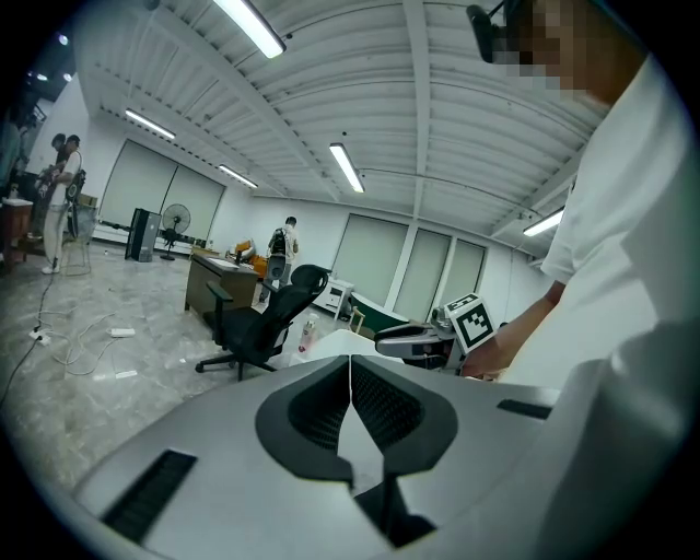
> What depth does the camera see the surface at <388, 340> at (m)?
It's roughly 0.251 m from the lens.
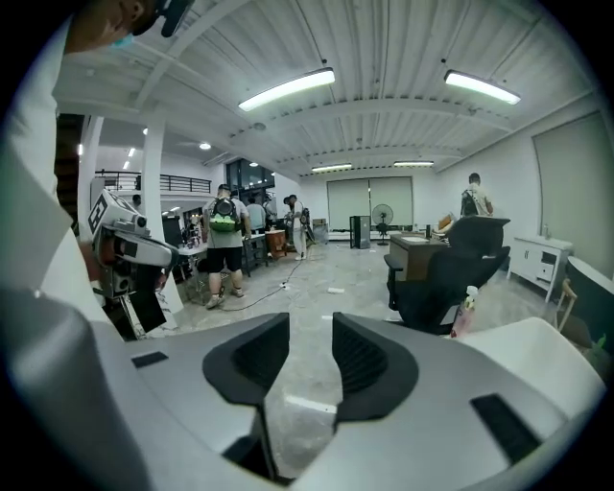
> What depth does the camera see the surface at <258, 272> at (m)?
It's roughly 2.899 m from the lens.
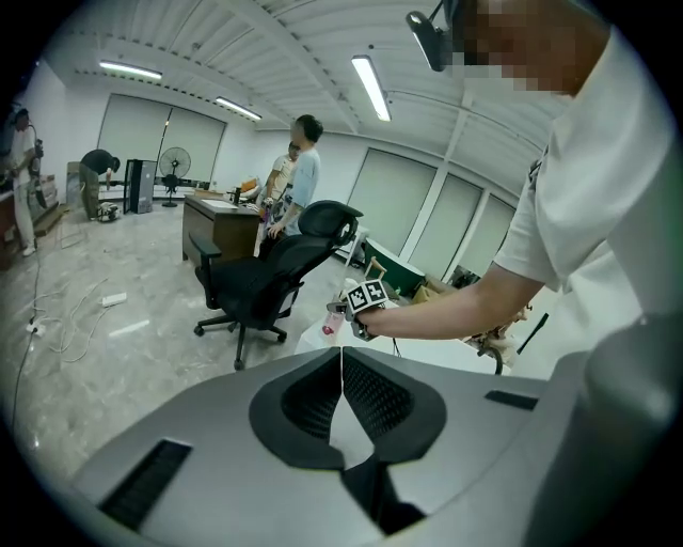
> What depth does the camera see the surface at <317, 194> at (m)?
It's roughly 3.615 m from the lens.
